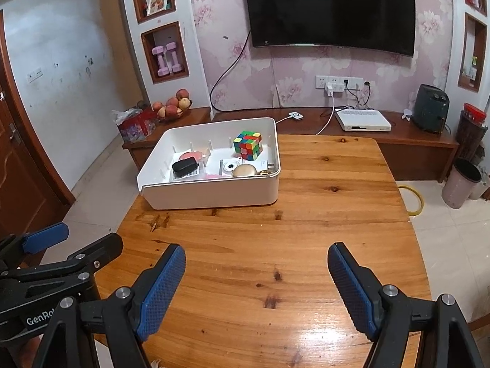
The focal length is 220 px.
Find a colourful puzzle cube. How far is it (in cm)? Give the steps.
Location: (247, 143)
Edge pixels: (233, 145), (261, 145)
Size in the image = 261 − 233 = 28 px
Physical size ≈ 7.3 cm
Distance from the camera = focal length × physical size / size in the image = 220 × 7.3 / 28 = 57.4 cm
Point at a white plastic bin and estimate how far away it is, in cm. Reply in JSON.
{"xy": [165, 194], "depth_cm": 43.3}
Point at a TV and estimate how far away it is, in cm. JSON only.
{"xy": [302, 0], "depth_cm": 90.6}
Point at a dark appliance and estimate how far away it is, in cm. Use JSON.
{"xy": [432, 102], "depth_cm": 101.3}
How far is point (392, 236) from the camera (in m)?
0.365
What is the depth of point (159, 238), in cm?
41.9
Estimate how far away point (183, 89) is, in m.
1.289
